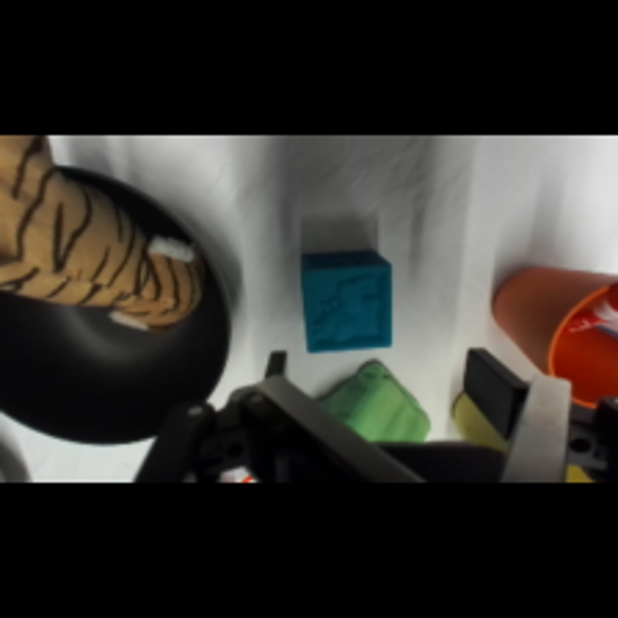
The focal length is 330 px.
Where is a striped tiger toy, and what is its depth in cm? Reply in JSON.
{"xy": [62, 241], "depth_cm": 15.5}
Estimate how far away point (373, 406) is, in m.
0.26
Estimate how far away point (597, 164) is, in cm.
23.3
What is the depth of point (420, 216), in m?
0.24
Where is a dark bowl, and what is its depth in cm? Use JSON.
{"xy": [73, 373], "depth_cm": 25.0}
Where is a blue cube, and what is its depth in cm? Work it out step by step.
Position in the image: (346, 296)
Edge pixels: (306, 304), (391, 298)
Size in pixels = sqrt((391 - 306)**2 + (304 - 298)**2) = 85 px
True size ~ 5.3 cm
Distance from the camera = focal length * true size / size in pixels = 330 * 5.3 / 85 = 20.6 cm
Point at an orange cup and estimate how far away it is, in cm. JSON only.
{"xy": [533, 307], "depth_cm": 21.2}
